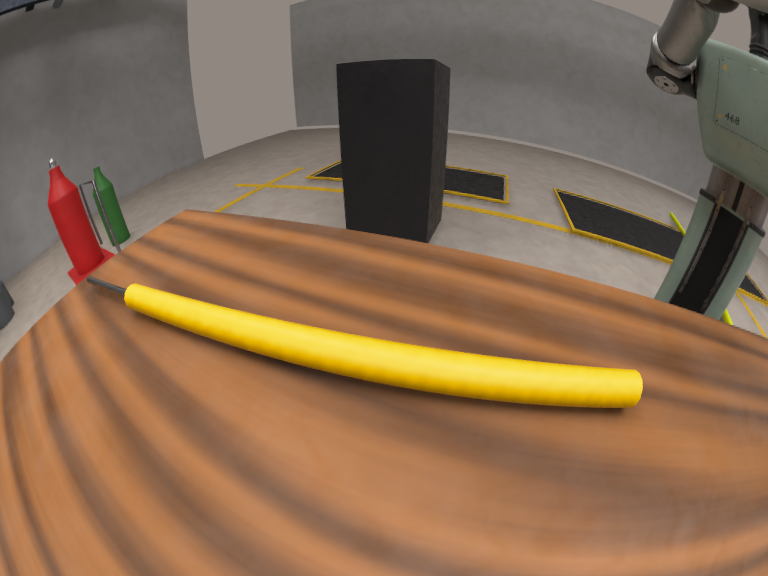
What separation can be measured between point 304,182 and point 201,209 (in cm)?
125.1

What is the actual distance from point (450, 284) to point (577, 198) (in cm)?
373.3

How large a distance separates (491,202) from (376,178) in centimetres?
143.0

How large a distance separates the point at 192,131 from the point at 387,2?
20.631 feet

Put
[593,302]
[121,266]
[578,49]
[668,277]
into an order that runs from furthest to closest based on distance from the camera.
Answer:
[578,49] > [668,277] > [121,266] > [593,302]

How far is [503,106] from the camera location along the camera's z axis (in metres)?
6.326

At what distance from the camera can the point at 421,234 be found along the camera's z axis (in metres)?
1.895

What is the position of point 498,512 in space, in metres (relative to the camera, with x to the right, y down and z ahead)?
(0.047, 0.092, 0.089)

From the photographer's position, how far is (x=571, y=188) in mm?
3344

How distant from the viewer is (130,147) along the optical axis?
3.762m

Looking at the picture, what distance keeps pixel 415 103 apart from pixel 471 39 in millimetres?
7141

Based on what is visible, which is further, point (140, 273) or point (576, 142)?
point (576, 142)

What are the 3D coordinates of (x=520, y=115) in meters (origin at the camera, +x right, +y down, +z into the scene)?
(3.639, -4.599, 6.288)

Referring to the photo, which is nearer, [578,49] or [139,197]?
[139,197]

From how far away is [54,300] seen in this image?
1504 millimetres

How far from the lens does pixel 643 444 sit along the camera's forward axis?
0.098 m

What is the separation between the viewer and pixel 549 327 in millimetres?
173

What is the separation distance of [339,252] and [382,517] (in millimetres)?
202

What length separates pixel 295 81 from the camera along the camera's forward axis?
779.7cm

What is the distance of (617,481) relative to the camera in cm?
8.7

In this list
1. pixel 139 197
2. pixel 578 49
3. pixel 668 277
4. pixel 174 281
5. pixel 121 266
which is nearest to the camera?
pixel 174 281

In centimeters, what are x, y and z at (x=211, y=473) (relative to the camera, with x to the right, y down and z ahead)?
(-8.0, 8.6, 10.0)

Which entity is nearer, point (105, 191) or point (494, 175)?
point (105, 191)
